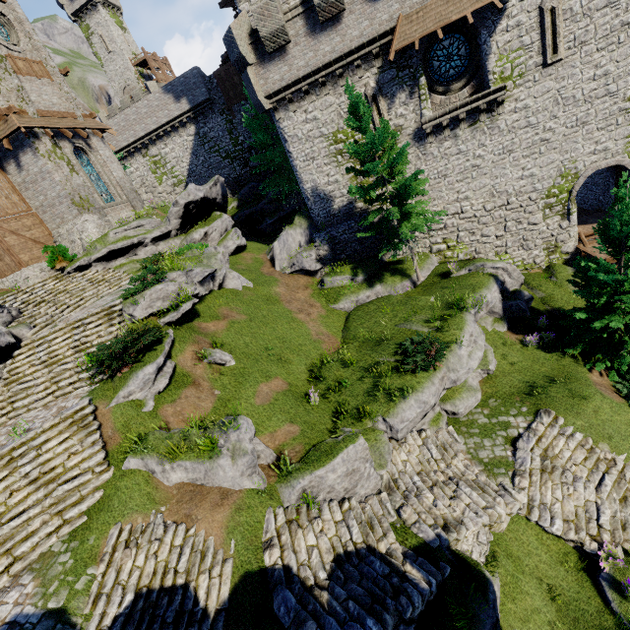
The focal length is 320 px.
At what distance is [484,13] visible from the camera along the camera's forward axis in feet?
49.5

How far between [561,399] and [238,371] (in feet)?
42.6

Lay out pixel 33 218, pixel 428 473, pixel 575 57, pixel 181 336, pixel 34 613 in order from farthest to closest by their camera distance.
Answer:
pixel 33 218 → pixel 575 57 → pixel 181 336 → pixel 428 473 → pixel 34 613

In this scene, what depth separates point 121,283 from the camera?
18.7 meters

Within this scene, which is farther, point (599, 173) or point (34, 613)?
point (599, 173)

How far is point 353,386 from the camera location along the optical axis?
44.1 ft

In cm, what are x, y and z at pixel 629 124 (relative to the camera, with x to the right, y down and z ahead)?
(1626, -985, 1628)

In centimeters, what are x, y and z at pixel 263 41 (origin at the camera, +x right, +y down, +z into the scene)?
(-266, -1405, 1620)

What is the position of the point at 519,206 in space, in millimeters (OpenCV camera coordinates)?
(12138, -6464, 18719)

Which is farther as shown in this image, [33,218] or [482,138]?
[33,218]

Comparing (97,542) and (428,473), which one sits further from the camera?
(428,473)

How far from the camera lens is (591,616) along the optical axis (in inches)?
336

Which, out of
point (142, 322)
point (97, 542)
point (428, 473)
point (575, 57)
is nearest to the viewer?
point (97, 542)

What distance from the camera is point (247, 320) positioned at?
16.4m

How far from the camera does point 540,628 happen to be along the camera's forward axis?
340 inches

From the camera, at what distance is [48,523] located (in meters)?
8.23

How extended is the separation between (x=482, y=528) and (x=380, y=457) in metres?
3.45

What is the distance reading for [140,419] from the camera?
33.4 feet

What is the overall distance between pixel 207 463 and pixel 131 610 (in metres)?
3.24

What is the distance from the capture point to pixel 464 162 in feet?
59.8

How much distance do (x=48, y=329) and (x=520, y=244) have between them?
25.8 m

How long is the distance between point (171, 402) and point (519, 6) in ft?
76.0

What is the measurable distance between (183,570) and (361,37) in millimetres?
22399
